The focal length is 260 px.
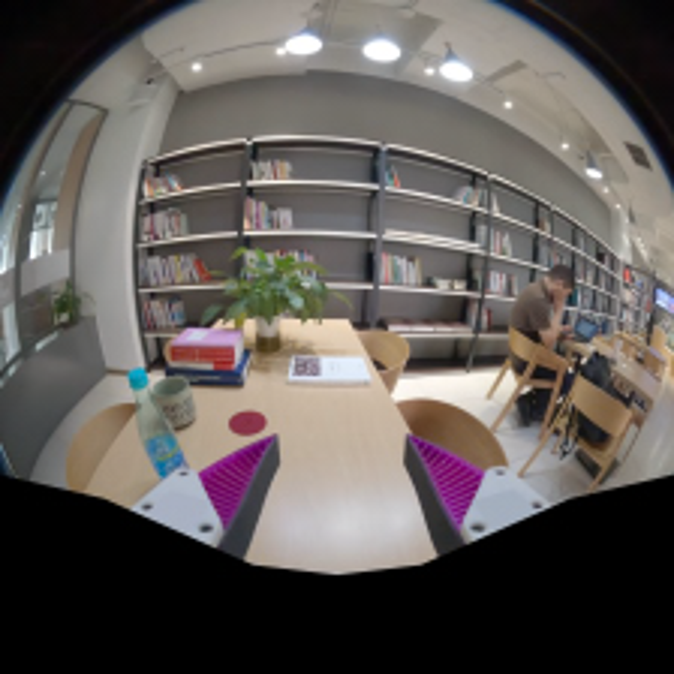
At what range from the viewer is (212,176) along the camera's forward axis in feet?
6.17

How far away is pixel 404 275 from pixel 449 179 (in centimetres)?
116.8

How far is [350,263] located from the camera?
91.02 inches

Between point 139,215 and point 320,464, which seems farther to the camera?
point 139,215

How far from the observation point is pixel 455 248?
2.12 meters

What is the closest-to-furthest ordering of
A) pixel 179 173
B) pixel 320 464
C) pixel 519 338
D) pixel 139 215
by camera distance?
pixel 320 464 < pixel 519 338 < pixel 139 215 < pixel 179 173

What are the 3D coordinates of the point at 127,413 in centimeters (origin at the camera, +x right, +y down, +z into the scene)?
(-62.2, 23.0, 55.9)

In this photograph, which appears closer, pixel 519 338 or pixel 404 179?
pixel 519 338

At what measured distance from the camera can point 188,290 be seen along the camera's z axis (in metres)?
2.23

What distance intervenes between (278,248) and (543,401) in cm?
253.9

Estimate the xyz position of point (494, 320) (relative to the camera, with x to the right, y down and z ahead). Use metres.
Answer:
(1.848, -0.185, 2.702)

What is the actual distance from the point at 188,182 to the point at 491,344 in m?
3.76

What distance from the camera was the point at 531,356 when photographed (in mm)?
1344

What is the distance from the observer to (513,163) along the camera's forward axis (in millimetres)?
2045

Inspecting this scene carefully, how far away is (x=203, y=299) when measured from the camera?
227.5 cm

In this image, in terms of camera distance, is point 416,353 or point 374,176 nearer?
point 374,176

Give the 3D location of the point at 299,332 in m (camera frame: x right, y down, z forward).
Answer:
(-0.174, -0.017, 1.179)

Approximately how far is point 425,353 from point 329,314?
1114mm

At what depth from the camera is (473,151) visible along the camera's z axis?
6.577 ft

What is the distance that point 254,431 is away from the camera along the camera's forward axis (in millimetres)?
525

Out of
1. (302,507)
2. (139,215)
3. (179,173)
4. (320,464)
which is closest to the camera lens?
(302,507)

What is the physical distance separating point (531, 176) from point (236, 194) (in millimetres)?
3428

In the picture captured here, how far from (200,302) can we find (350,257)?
58.77 inches
